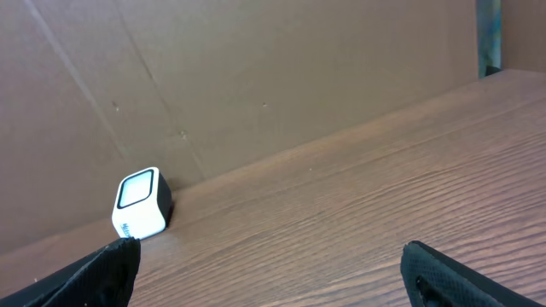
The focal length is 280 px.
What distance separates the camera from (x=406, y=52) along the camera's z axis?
1.961 ft

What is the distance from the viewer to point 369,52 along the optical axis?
591mm

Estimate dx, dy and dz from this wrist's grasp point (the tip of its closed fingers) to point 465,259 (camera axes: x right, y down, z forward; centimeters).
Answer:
(19.2, 7.1, 17.5)

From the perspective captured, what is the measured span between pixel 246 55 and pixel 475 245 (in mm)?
490

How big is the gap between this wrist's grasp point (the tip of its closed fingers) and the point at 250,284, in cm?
27.4

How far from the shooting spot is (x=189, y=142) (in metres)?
0.633

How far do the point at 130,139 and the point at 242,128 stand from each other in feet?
0.825

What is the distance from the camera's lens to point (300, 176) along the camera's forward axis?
1.717 ft

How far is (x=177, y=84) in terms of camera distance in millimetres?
582

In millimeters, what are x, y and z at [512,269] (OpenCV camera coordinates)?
(218, 106, 247)

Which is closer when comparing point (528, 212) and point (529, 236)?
point (529, 236)

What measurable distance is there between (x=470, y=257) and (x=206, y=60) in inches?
20.96

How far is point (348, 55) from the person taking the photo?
0.590 m

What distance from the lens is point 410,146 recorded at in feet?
1.587

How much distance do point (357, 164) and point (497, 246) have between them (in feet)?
0.799

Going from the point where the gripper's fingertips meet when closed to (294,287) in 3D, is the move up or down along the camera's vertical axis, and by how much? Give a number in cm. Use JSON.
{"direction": "down", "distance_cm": 11.7}

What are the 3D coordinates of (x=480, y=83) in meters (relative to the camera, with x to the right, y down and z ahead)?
(0.468, -0.154, 0.610)

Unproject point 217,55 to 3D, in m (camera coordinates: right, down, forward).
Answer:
(-0.110, -0.200, 0.567)

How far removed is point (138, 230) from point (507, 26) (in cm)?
85.9

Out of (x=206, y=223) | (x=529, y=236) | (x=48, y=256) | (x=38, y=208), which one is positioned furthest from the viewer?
(x=38, y=208)

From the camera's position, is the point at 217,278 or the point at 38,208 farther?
the point at 38,208

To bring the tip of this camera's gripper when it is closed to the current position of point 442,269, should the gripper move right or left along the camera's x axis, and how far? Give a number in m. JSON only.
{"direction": "right", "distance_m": 0.046}

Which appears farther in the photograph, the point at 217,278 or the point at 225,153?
the point at 225,153

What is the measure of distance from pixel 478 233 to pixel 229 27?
1.705ft

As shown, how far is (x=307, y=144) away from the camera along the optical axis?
0.641 metres

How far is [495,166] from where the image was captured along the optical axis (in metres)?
0.367

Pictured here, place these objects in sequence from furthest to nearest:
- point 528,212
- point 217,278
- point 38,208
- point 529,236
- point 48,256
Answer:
1. point 38,208
2. point 48,256
3. point 217,278
4. point 528,212
5. point 529,236
